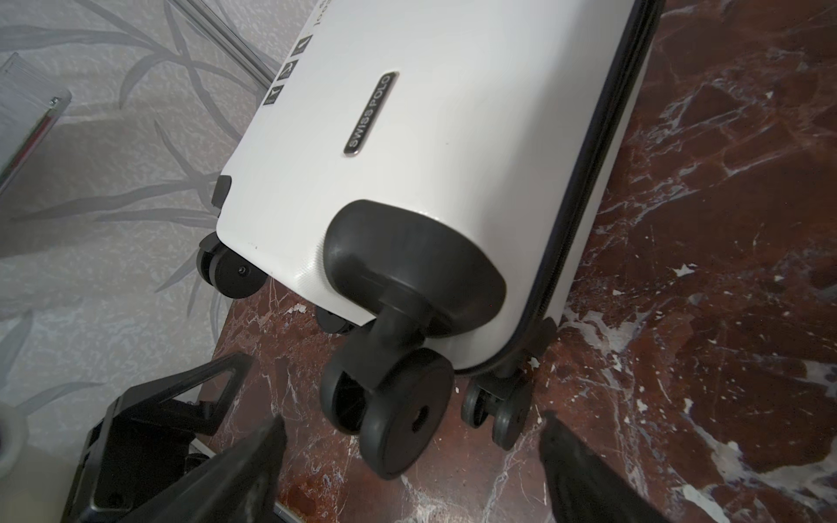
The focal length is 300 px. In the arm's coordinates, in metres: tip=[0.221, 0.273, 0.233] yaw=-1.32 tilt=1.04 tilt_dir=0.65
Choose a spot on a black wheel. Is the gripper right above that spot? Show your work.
Black wheel: pixel (408, 404)
Where the gripper would land: (542, 421)
Offset right in the image ≈ -0.015 m
Offset up in the image ≈ 0.009 m
Image right, in the arm's axes = (cos(yaw), sin(yaw)) = (cos(-1.32), sin(-1.32)) = (0.248, -0.969)
Image up, in the arm's axes = (-sin(yaw), cos(yaw)) = (0.969, 0.248)
Move = offset right × image right + offset up × image up = -0.015 × (0.248, -0.969) + 0.009 × (0.969, 0.248) = (0.005, 0.017) m
Goal = tip + move = (0.221, 0.273) + (0.005, 0.017) = (0.226, 0.290) m
Length of the move = √(0.005² + 0.017²) = 0.018 m
Lined up (within 0.02 m)? 0.018 < 0.02, so yes
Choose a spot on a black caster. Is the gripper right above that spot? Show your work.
Black caster: pixel (498, 396)
Where the gripper would land: (542, 421)
Offset right in the image ≈ -0.018 m
Offset up in the image ≈ 0.017 m
Image right, in the arm's axes = (cos(yaw), sin(yaw)) = (cos(-1.32), sin(-1.32)) = (0.248, -0.969)
Image up, in the arm's axes = (-sin(yaw), cos(yaw)) = (0.969, 0.248)
Move = offset right × image right + offset up × image up = -0.018 × (0.248, -0.969) + 0.017 × (0.969, 0.248) = (0.012, 0.022) m
Goal = tip + move = (0.221, 0.273) + (0.012, 0.022) = (0.233, 0.295) m
Length of the move = √(0.012² + 0.022²) = 0.025 m
Lined up (within 0.02 m)? 0.025 ≥ 0.02, so no
